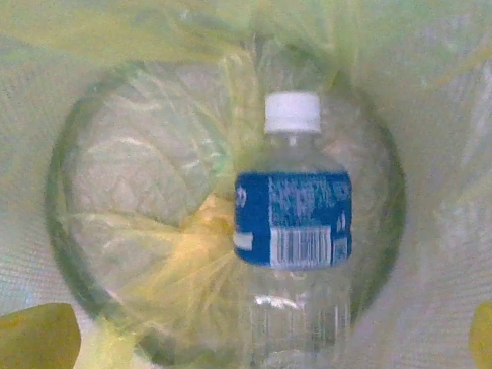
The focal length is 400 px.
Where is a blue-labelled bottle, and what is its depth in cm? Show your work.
Location: (293, 240)
Opposite edges: (235, 250), (350, 250)
Apparent span = 350 - 235 = 115 px
Physical span ≈ 6.1 cm
Depth = focal length * physical span / apparent span = 400 * 6.1 / 115 = 21.2 cm
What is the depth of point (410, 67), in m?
0.15
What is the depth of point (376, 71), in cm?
17.8
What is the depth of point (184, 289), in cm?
25.0
